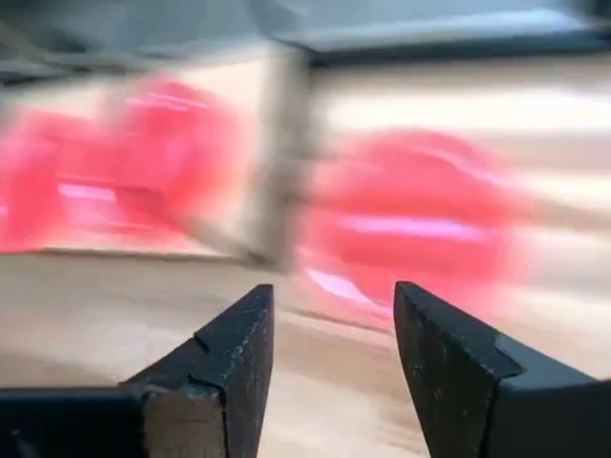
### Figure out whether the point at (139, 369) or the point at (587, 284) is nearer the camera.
The point at (587, 284).

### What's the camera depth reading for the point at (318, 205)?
0.360 m.

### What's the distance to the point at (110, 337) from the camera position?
0.391 m.

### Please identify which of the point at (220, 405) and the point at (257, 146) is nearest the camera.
The point at (220, 405).

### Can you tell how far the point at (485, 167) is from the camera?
0.319 m.

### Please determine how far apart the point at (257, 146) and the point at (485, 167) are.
0.182 m.

